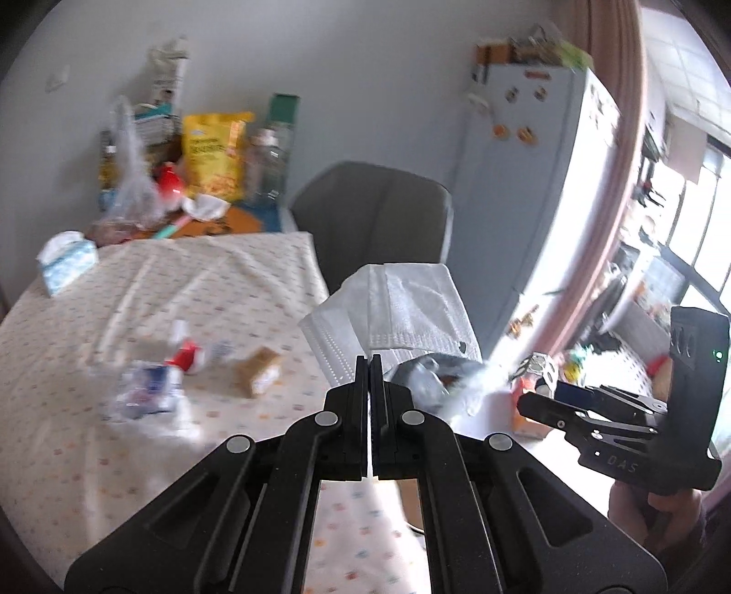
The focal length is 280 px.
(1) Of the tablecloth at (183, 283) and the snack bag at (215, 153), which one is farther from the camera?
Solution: The snack bag
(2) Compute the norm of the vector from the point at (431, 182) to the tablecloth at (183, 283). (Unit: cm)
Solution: 63.0 cm
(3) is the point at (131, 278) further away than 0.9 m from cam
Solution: Nope
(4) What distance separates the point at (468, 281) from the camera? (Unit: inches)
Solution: 45.1 in
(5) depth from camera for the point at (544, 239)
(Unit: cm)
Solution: 78.4 cm
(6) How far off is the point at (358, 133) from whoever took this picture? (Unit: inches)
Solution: 36.7 in
